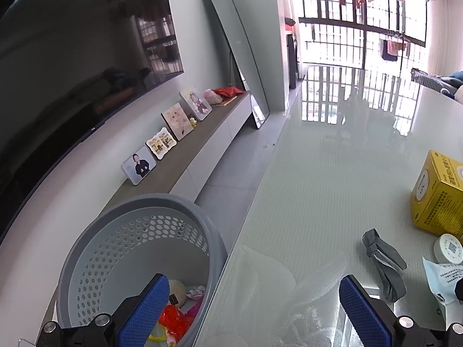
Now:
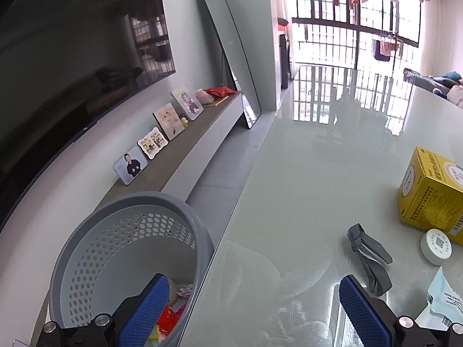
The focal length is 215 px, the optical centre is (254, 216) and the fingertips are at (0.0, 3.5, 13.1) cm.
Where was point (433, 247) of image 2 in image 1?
[446, 253]
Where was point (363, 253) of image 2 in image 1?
[378, 259]
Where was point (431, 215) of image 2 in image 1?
[445, 219]
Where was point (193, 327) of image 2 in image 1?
[207, 332]
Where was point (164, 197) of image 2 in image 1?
[173, 198]
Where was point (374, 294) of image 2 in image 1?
[387, 299]
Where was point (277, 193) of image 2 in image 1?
[291, 197]
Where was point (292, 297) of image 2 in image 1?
[308, 303]
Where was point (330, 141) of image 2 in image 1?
[339, 141]
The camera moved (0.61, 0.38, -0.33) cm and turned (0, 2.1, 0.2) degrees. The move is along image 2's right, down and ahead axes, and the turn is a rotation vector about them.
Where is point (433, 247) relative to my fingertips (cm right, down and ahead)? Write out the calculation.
In image 1: (446, 253)
Lens distortion: too large to triangulate
Depth by eye ≈ 15.5 cm
Right of the camera ≈ 17.7 cm
Down from the camera ≈ 3.1 cm
From the fingertips = (right, down, depth) - fingertips = (17.7, 3.1, 15.5) - (0.0, 3.5, 13.1) = (17.7, -0.4, 2.4) cm
Would closing now pinch that exact spot? no
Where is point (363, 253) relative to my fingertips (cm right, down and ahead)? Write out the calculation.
In image 1: (378, 259)
Lens distortion: too large to triangulate
Depth by eye ≈ 16.4 cm
Right of the camera ≈ 9.2 cm
Down from the camera ≈ 3.2 cm
From the fingertips = (right, down, depth) - fingertips = (9.2, 3.2, 16.4) - (0.0, 3.5, 13.1) = (9.2, -0.3, 3.3) cm
Would closing now pinch that exact spot? no
